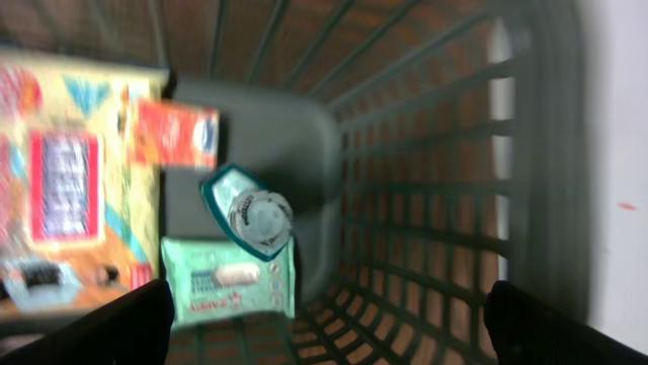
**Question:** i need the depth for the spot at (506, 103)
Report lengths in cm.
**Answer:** 19.3cm

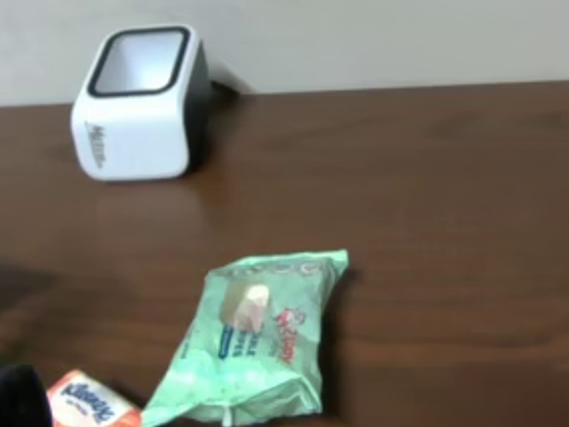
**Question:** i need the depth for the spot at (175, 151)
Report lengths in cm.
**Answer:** 49.2cm

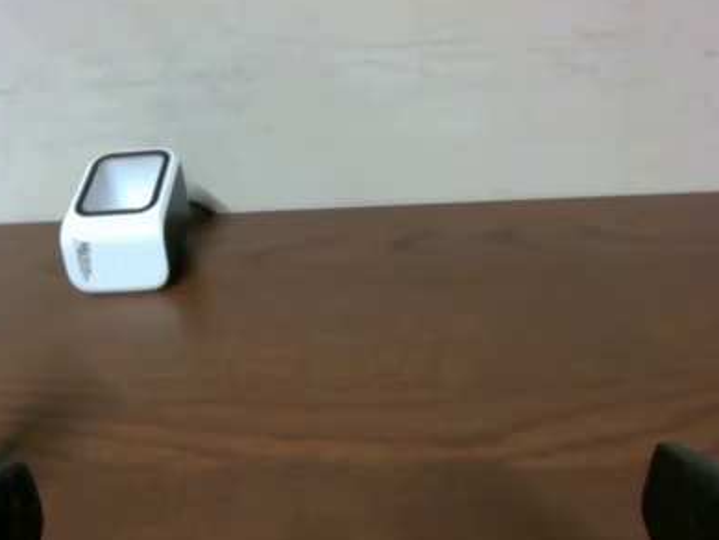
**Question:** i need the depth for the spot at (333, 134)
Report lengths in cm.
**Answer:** 57.0cm

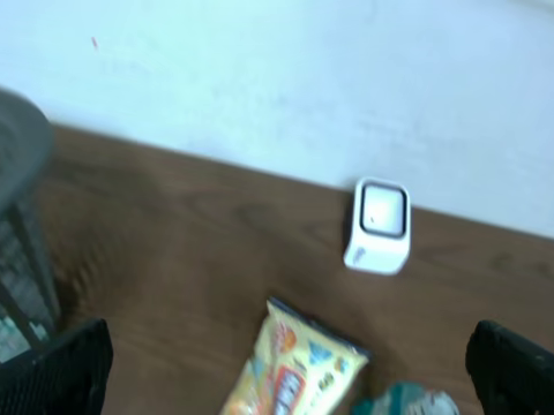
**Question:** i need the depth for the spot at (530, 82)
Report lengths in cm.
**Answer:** 47.2cm

